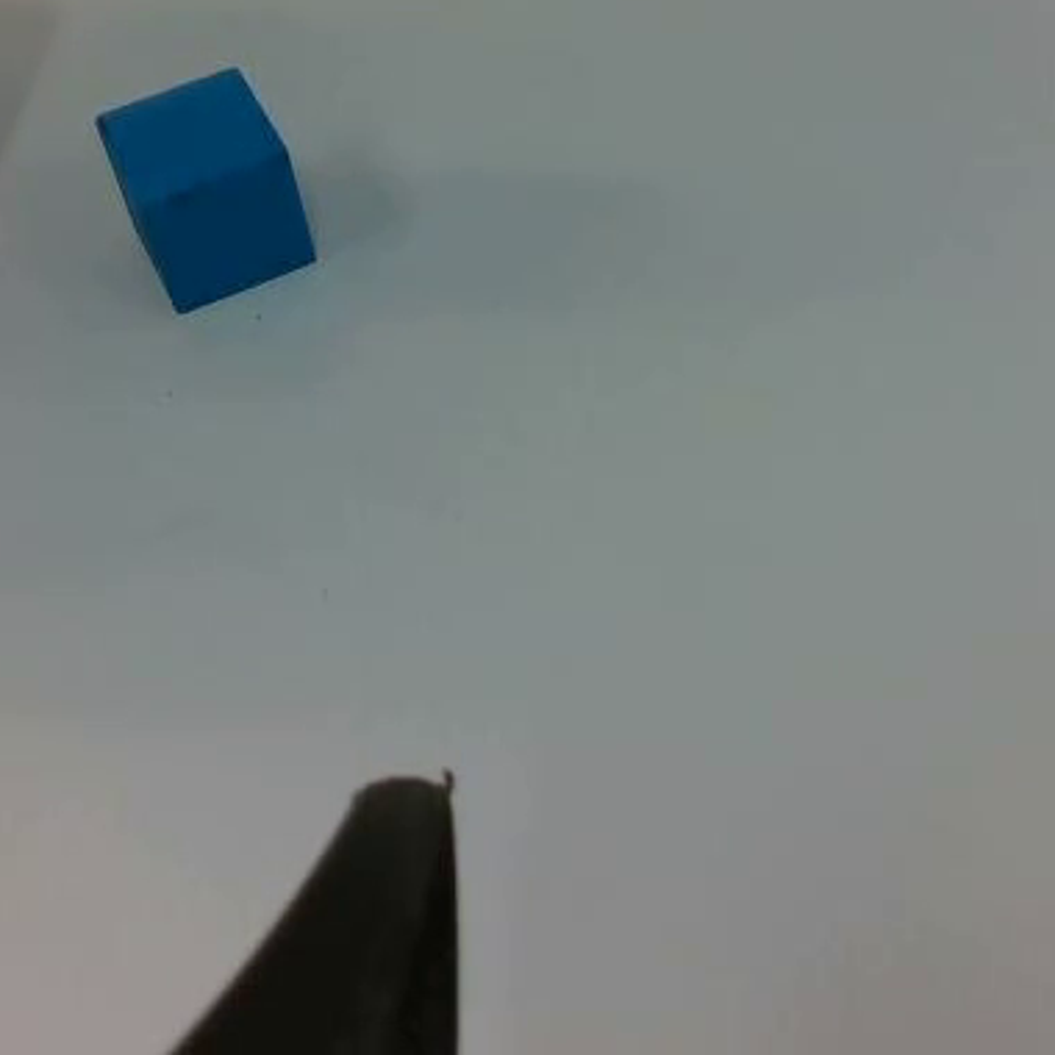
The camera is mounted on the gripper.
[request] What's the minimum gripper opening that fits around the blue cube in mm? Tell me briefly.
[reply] I'd put it at 50 mm.
